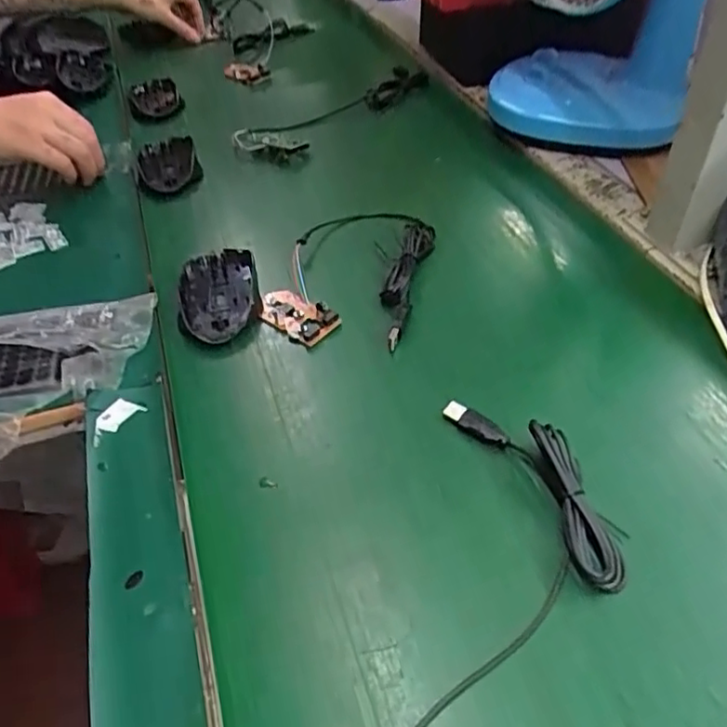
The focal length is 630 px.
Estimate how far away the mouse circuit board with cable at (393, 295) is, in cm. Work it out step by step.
Edges: (261, 319), (434, 228)
Physical size ≈ 16.1 cm
Size in pixels = sqrt((434 - 261)^2 + (319 - 228)^2) = 195 px
Distance from the camera = focal length * physical size / size in pixels = 630 * 16.1 / 195 = 52.0 cm
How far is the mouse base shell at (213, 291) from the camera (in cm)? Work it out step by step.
Edges: (222, 249), (222, 344)
Physical size ≈ 7.7 cm
Size in pixels = 344 - 249 = 95 px
Distance from the camera = focal length * physical size / size in pixels = 630 * 7.7 / 95 = 51.1 cm
